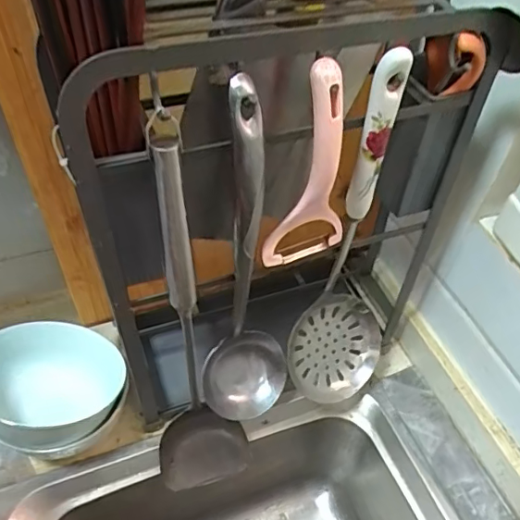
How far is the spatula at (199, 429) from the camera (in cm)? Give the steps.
Endpoints: (175, 137), (183, 491)
True size: about 29.2 cm
Apparent size = sqrt((183 - 175)^2 + (491 - 137)^2) = 354 px
Focal length: about 530 px
Depth = focal length * true size / apparent size = 530 * 29.2 / 354 = 43.7 cm
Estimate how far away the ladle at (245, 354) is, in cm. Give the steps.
Endpoints: (245, 72), (245, 420)
True size: about 28.1 cm
Apparent size = 420 - 72 = 348 px
Depth = focal length * true size / apparent size = 530 * 28.1 / 348 = 42.8 cm
